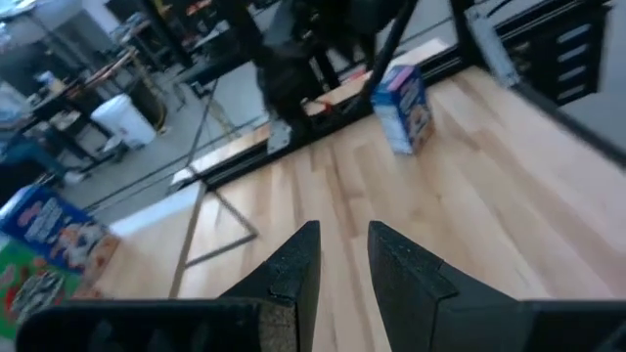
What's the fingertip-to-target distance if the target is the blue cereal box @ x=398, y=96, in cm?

38.0

